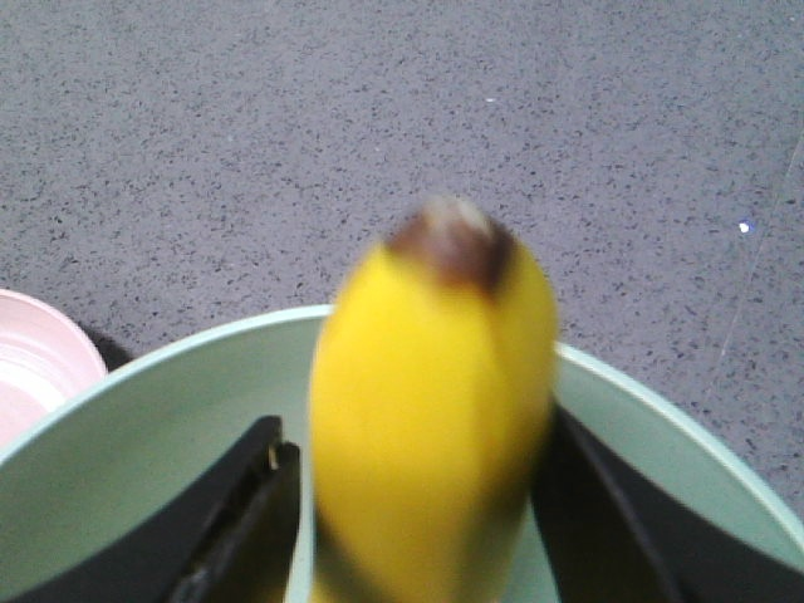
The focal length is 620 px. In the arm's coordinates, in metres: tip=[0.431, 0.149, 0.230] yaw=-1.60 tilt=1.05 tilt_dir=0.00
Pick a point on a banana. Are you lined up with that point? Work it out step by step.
Banana: at (434, 363)
Spot straight below the gripper: (414, 456)
Error right in the image ~ 0.004 m
Error up in the image ~ -0.001 m
Image right, in the arm's axes = (cos(yaw), sin(yaw)) = (cos(-1.60), sin(-1.60)) = (-0.029, -1.000)
Image up, in the arm's axes = (-sin(yaw), cos(yaw)) = (1.000, -0.029)
Move = error right * image right + error up * image up = 0.004 * (-0.029, -1.000) + (-0.001) * (1.000, -0.029) = (-0.001, -0.004) m
Goal = tip + move = (0.431, 0.149) + (-0.001, -0.004) = (0.430, 0.145) m
Length of the move = sqrt((-0.001)**2 + (-0.004)**2) = 0.004 m
Lined up (within 0.02 m)? 0.004 < 0.02, so yes
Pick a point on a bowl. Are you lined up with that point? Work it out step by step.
Bowl: at (121, 449)
Spot straight below the gripper: (414, 456)
Error right in the image ~ -0.076 m
Error up in the image ~ 0.020 m
Image right, in the arm's axes = (cos(yaw), sin(yaw)) = (cos(-1.60), sin(-1.60)) = (-0.029, -1.000)
Image up, in the arm's axes = (-sin(yaw), cos(yaw)) = (1.000, -0.029)
Move = error right * image right + error up * image up = -0.076 * (-0.029, -1.000) + 0.020 * (1.000, -0.029) = (0.022, 0.075) m
Goal = tip + move = (0.431, 0.149) + (0.022, 0.075) = (0.453, 0.224) m
Length of the move = sqrt(0.022**2 + 0.075**2) = 0.078 m
Lined up (within 0.02 m)? 0.078 >= 0.02, so no
